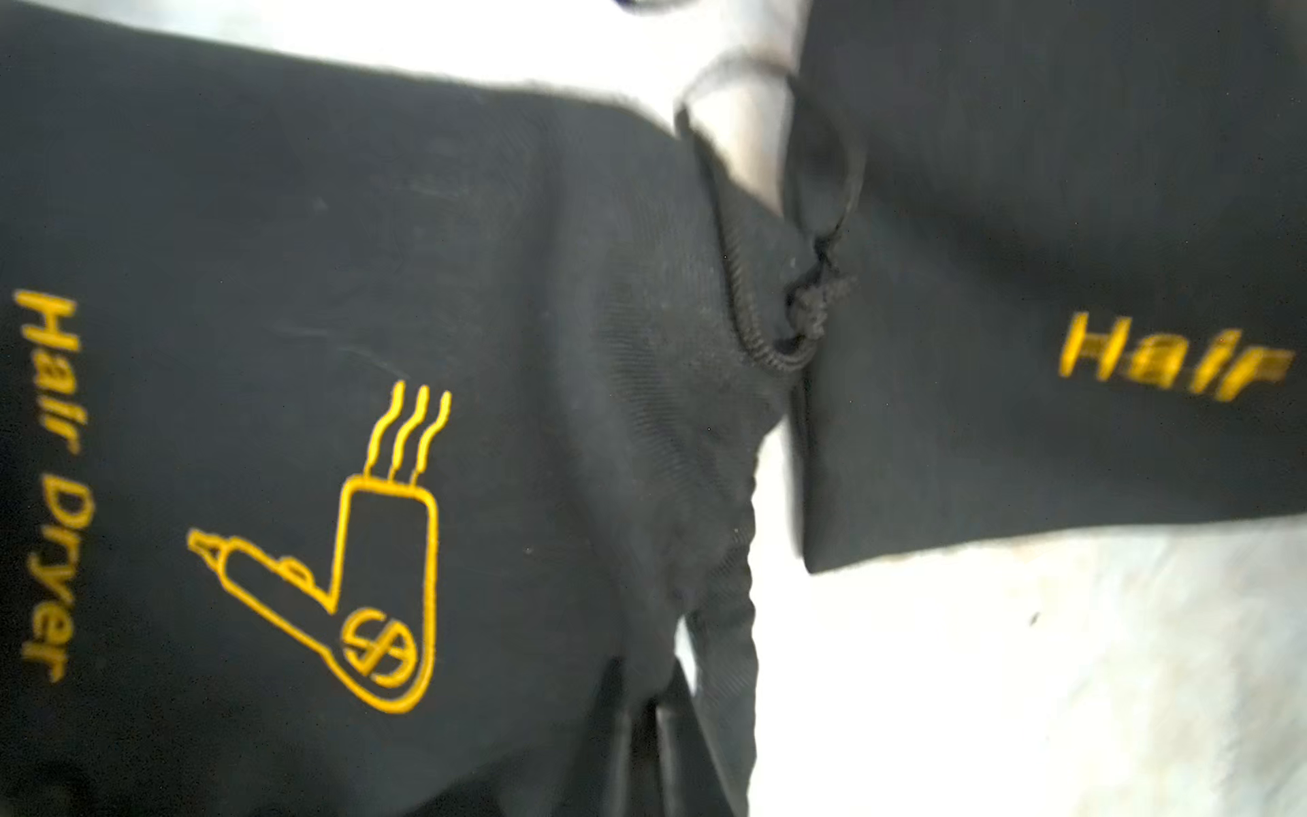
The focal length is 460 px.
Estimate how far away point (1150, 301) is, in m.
0.10
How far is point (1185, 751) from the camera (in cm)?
14.4
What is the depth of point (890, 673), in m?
0.14
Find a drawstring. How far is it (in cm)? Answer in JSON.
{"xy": [787, 355], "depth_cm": 11.9}
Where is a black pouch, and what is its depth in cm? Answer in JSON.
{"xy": [1055, 372], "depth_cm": 11.3}
